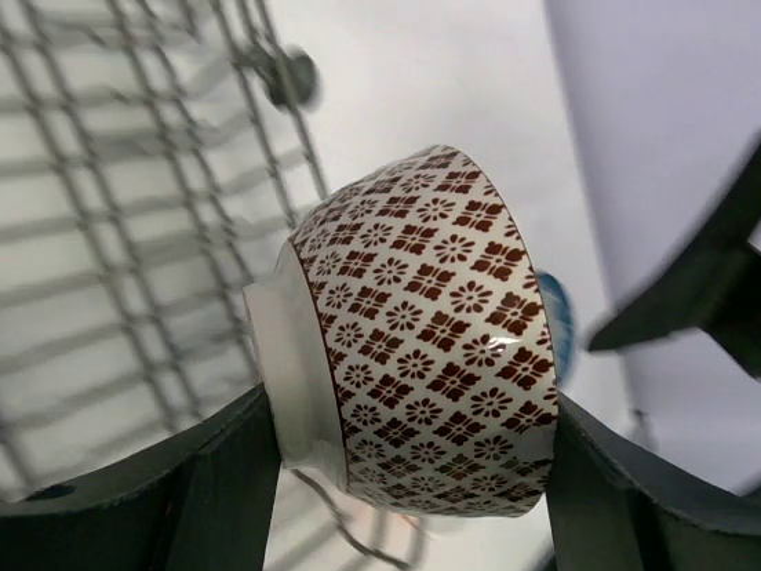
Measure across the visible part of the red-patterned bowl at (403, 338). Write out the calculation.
Physical size ≈ 6.6 cm
Edge pixels: (265, 381), (543, 314)
Size in pixels = √((543 - 265)² + (381 - 314)²) = 286 px
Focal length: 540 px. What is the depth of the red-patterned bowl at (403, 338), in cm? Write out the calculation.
Distance from the camera = focal length · physical size / size in pixels = 540 · 6.6 / 286 = 12.5 cm
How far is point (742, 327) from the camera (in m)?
0.26
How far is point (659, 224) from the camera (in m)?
0.69
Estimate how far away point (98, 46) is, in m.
0.29
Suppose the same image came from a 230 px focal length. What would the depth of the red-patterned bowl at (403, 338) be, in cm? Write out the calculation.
Distance from the camera = focal length · physical size / size in pixels = 230 · 6.6 / 286 = 5.3 cm
